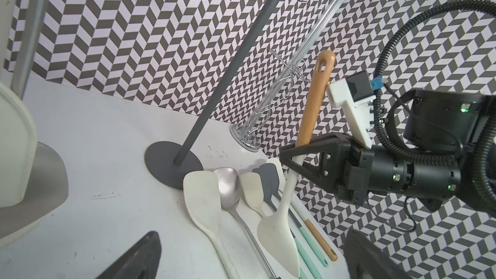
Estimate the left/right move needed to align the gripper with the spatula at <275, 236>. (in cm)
right 4.9 centimetres

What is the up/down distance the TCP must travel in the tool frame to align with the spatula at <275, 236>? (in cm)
down 19.0 centimetres

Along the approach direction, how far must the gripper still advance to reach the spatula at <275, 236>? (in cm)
approx. 13.2 centimetres

